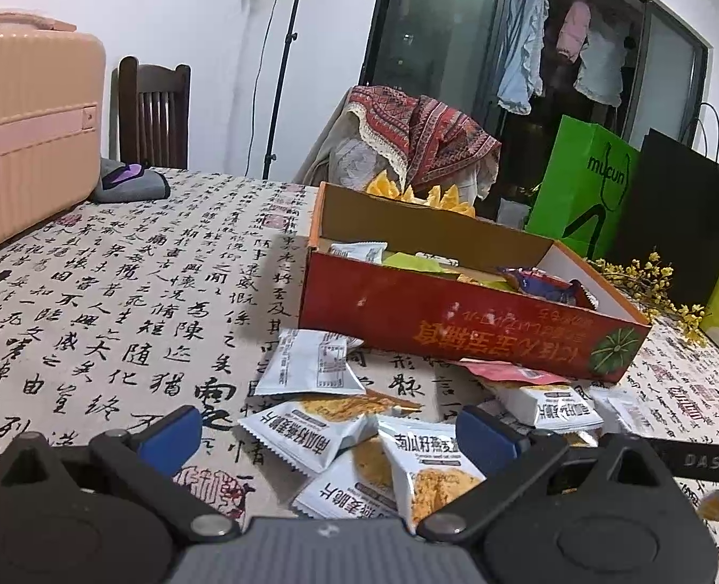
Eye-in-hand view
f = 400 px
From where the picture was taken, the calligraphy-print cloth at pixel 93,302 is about 26.6 cm away.
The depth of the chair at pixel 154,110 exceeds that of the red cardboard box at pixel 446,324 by 55.5 cm.
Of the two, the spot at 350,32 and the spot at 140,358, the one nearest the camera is the spot at 140,358.
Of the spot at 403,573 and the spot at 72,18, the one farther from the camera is the spot at 72,18.
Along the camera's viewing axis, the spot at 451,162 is 118.8 cm out.
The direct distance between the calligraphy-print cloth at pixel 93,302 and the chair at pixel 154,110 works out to 80.8 cm.
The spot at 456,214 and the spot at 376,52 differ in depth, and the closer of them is the spot at 456,214.
